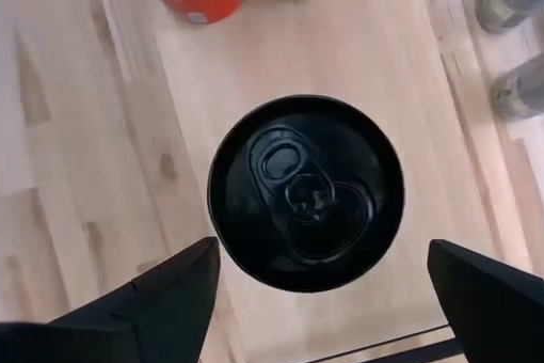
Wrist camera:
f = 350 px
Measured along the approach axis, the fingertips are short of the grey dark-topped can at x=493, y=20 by 32cm.
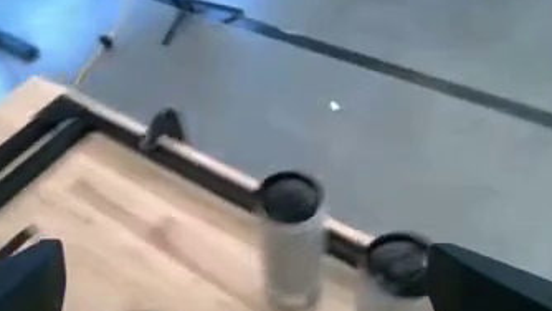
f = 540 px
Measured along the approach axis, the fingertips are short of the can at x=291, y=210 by 29cm.
